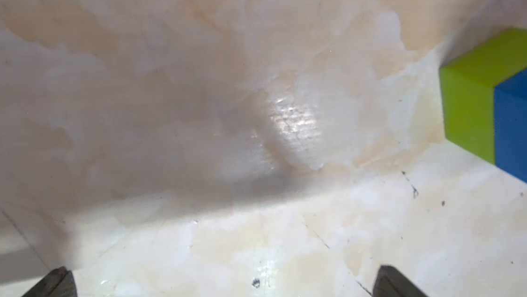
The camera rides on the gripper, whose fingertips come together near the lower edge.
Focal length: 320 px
forward gap from the jaw tips along the tool axis to the lime brick at (510, 52): 38 mm
Up or down in image to aim the gripper at the lime brick at (510, 52): up
TCP lateral offset to the lime brick at (510, 52): right 96 mm
